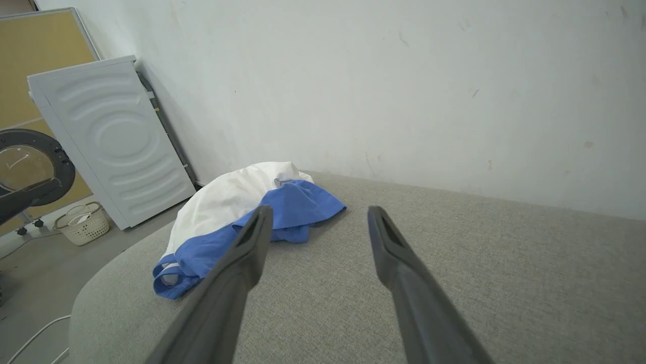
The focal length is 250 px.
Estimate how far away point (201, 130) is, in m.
1.306
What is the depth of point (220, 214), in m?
0.357
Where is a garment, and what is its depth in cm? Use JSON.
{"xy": [227, 202], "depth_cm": 37.2}
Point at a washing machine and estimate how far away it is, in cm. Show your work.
Position in the image: (111, 136)
Edge pixels: (72, 66), (101, 203)
Span in the image = √((101 - 72)² + (203 - 66)²) = 140 px
True span ≈ 66.1 cm
Distance from the camera = focal length · true span / span in the image = 250 · 66.1 / 140 = 118.0 cm
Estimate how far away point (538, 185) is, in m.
0.403
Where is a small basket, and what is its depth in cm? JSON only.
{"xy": [83, 222], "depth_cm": 133.1}
